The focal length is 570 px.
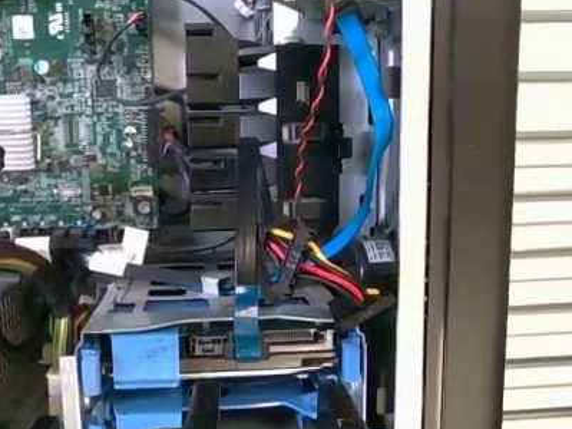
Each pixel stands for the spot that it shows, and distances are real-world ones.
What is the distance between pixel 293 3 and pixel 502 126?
9.2 centimetres

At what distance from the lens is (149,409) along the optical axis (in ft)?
0.74

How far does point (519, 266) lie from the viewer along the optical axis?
0.42m

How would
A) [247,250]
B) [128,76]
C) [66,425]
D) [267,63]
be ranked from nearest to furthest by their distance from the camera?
1. [247,250]
2. [66,425]
3. [267,63]
4. [128,76]

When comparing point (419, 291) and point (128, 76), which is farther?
point (128, 76)

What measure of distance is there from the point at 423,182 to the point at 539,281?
25.3 centimetres

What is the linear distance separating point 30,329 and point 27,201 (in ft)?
0.26

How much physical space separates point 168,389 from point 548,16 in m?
0.35

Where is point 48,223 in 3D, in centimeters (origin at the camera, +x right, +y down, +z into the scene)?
(-14.8, 0.5, 33.9)

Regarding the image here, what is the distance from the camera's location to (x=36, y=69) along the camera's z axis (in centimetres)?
32.2

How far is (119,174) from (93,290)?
81mm

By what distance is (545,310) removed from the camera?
0.43 metres

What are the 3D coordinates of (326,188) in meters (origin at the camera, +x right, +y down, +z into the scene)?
(0.019, -0.012, 0.278)

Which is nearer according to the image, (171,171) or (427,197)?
(427,197)

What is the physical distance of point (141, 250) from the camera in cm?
29.2

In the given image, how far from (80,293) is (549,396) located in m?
0.35

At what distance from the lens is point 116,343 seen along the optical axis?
8.49 inches

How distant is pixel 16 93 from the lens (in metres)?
0.33

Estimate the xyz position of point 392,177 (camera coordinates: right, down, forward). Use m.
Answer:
(0.043, -0.015, 0.238)

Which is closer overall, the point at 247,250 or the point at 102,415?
the point at 247,250

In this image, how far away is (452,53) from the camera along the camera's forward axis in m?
0.21

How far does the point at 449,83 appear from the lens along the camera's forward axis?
0.21m

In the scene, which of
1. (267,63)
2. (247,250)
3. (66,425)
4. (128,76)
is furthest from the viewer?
(128,76)
